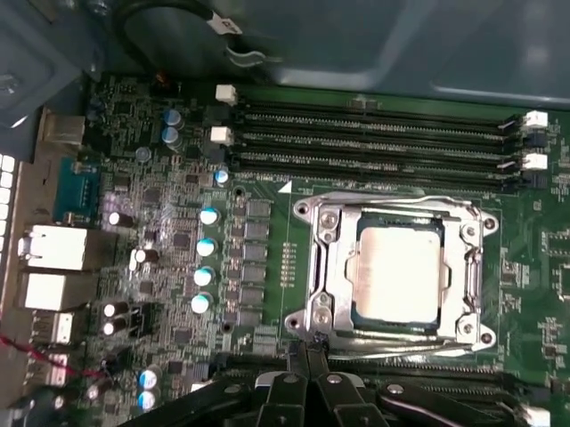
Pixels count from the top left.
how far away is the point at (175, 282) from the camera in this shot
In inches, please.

6.8 inches.

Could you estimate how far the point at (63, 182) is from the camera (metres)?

0.165 metres.

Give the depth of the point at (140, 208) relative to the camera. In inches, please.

6.9 inches.

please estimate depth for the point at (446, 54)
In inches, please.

5.8 inches.

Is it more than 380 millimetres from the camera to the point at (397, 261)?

No.

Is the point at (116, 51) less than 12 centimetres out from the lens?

No.

